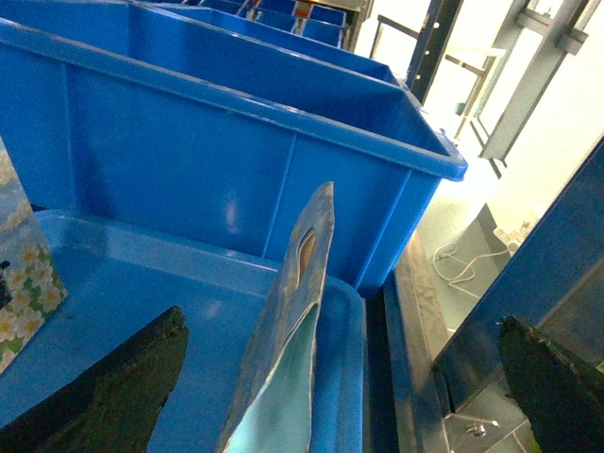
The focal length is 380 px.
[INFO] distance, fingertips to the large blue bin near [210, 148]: 10.0 inches
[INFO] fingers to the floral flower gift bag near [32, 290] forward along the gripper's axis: 5.5 inches
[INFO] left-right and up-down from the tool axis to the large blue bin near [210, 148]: 3.8 inches to the left / 1.0 inches down
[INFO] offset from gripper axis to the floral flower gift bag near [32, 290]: 8.5 inches to the left / 4.0 inches down
